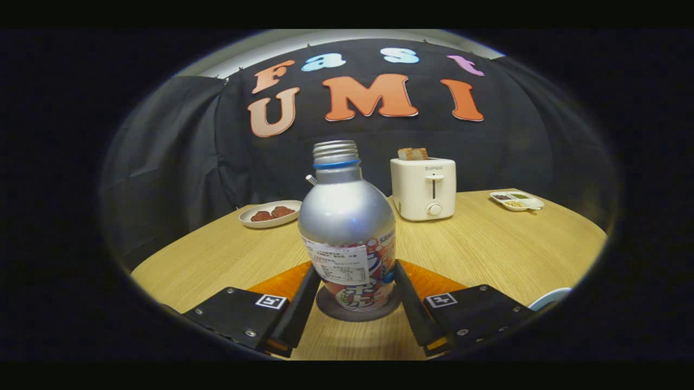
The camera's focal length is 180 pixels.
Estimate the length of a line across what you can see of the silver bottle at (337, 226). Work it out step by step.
Real span ≈ 6.3 cm
Opposite edges: (298, 226), (395, 226)
Span in pixels = 395 − 298 = 97 px
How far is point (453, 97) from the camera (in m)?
0.52
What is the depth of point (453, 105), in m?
0.54
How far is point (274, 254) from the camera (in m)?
0.30
